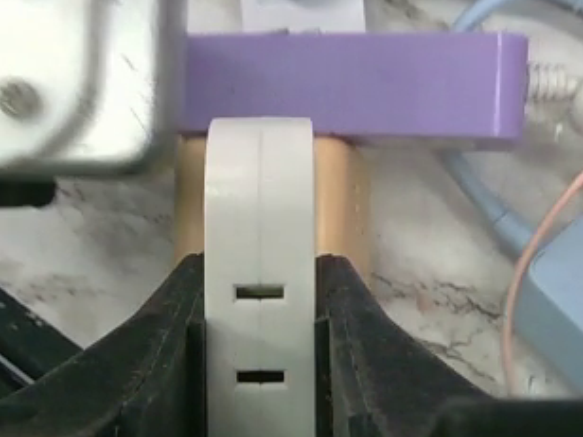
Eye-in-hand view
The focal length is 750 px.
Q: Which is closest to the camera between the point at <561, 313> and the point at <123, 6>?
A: It looks like the point at <123, 6> is nearer.
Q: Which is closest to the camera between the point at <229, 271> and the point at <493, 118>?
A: It looks like the point at <229, 271> is nearer.
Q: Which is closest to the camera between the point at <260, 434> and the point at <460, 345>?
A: It looks like the point at <260, 434> is nearer.
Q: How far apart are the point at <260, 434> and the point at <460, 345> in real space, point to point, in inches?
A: About 7.2 inches apart.
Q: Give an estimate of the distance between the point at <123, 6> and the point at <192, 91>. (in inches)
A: I get 5.1 inches.
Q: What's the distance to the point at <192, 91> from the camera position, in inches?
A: It's about 9.3 inches away.
